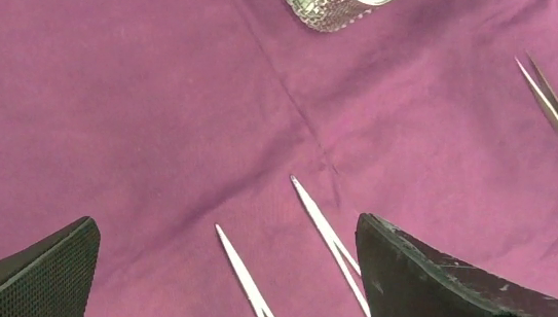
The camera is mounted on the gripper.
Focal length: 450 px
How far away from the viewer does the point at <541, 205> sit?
Roughly 423 mm.
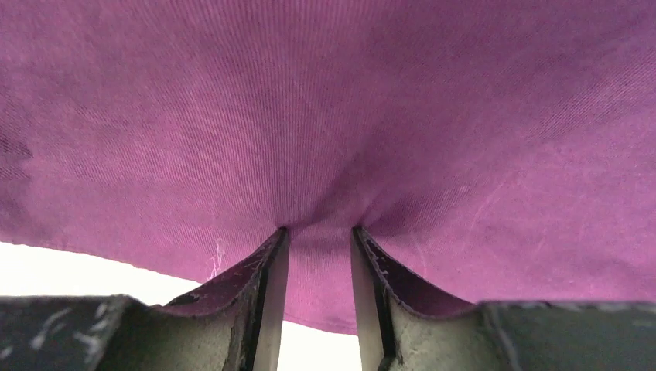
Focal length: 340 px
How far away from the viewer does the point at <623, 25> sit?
Roughly 90 mm.
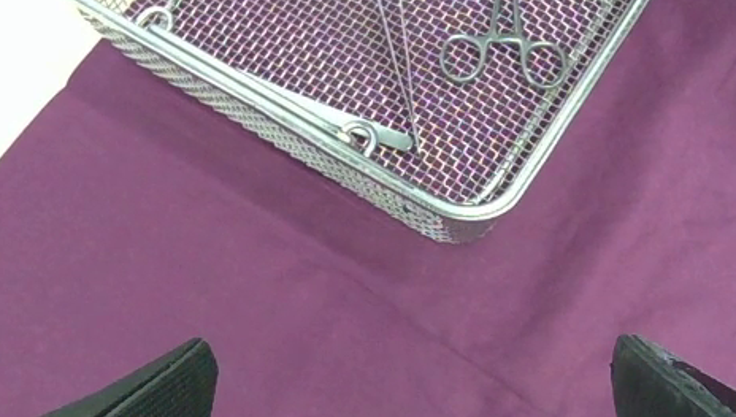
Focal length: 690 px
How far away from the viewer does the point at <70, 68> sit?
Roughly 398 mm.
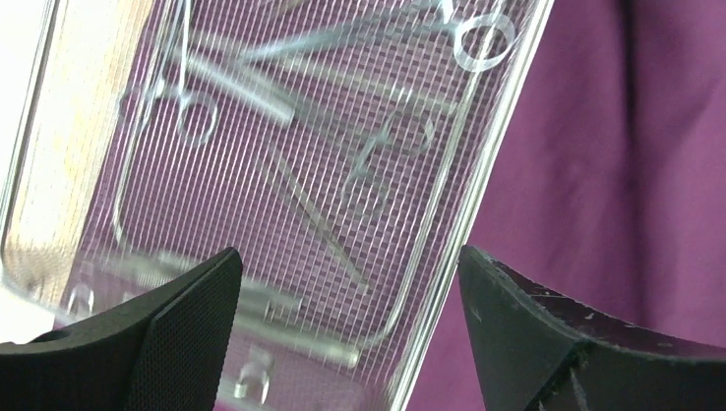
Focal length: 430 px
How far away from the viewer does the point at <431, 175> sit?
Roughly 249 mm.
